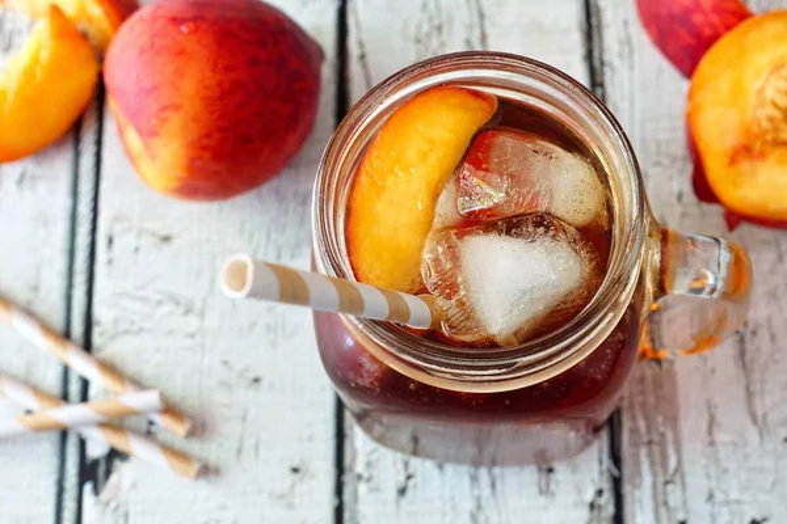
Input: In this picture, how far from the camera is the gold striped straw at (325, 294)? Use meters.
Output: 0.288
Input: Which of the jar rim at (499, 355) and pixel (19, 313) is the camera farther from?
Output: pixel (19, 313)
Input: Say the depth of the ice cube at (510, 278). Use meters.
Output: 0.342
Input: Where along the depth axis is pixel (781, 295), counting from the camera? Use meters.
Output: 0.440
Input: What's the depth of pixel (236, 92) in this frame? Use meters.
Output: 0.422
